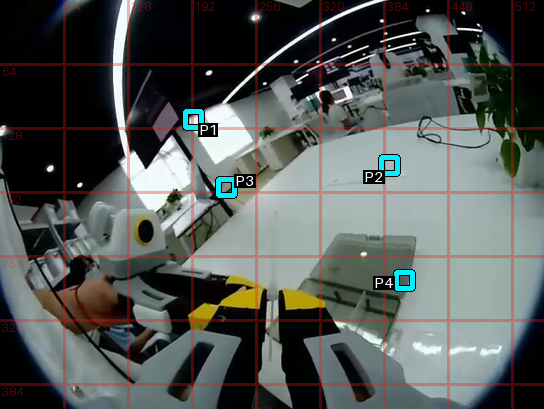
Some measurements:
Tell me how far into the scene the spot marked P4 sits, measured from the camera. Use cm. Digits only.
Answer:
19
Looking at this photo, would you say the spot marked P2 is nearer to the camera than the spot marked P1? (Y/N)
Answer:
Y
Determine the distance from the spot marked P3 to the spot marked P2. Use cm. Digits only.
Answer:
508
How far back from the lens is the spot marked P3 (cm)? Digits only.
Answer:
524
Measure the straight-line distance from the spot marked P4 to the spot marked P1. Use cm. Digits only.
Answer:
588
